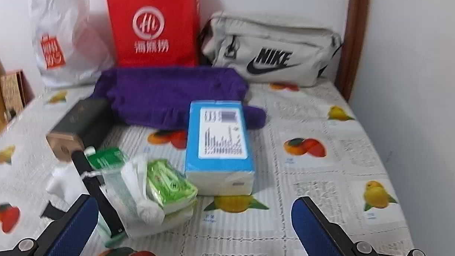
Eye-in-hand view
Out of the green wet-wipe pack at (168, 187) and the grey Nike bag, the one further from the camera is the grey Nike bag.
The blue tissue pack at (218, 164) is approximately 8.6 cm in width.
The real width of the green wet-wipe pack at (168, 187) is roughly 6.6 cm.
